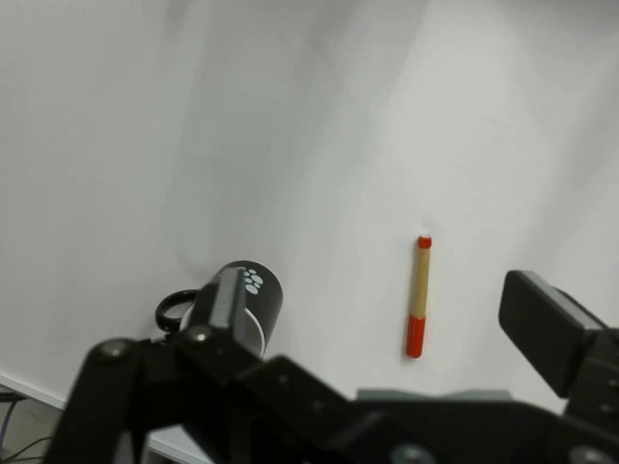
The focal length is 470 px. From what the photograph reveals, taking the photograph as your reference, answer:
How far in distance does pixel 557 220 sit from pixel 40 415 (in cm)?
71.6

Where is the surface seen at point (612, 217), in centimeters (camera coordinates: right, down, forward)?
(28.6, -1.4, 46.5)

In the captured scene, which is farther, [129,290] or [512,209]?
[129,290]

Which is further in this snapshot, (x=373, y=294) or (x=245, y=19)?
(x=373, y=294)

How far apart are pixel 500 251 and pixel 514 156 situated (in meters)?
0.094

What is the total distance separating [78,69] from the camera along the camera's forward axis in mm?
491

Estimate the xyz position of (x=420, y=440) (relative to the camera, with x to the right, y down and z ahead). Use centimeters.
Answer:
(1.9, 3.6, 8.3)

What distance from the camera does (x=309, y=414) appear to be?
8.5cm

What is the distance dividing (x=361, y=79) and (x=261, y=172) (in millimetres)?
136

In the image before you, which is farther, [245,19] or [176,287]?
[176,287]

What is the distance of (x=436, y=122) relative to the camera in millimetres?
461

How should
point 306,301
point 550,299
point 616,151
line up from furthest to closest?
point 306,301
point 616,151
point 550,299

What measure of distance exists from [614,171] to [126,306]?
53.7 centimetres

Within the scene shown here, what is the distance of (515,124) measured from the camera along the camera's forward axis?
453 mm

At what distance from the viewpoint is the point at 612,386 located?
0.311 feet

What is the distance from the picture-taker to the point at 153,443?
602mm

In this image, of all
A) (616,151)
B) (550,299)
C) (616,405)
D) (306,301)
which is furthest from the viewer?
(306,301)

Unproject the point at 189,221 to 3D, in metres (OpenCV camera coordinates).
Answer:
(-0.135, -0.012, 0.523)

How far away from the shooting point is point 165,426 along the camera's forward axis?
11.5 cm

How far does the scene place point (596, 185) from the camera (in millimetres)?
459

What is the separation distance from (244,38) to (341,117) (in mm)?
122

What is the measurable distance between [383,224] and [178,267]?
23.8 cm

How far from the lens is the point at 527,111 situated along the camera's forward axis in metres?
0.448
